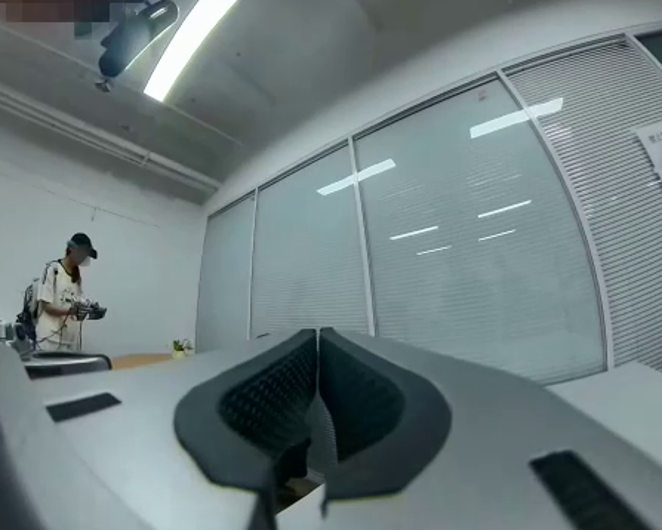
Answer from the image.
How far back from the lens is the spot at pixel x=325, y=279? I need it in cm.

146 cm.

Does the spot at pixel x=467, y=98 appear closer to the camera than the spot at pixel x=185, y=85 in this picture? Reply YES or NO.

YES.

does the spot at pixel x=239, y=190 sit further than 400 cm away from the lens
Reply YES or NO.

NO.

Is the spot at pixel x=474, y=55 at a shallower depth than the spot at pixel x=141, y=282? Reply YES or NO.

YES.

